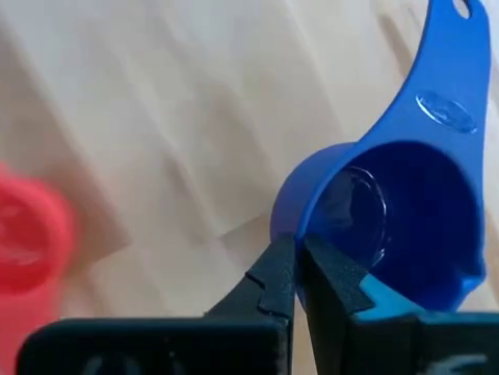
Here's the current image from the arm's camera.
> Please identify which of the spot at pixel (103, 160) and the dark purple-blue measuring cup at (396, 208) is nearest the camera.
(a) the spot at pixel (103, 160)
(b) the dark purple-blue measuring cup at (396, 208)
(b)
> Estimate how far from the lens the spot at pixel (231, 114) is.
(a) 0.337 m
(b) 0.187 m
(b)
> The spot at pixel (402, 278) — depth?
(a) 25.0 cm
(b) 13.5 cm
(b)
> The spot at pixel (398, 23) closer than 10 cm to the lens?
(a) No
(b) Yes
(a)
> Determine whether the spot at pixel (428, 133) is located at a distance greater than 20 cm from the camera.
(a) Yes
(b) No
(b)
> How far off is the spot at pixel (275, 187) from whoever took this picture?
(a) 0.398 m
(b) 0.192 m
(b)
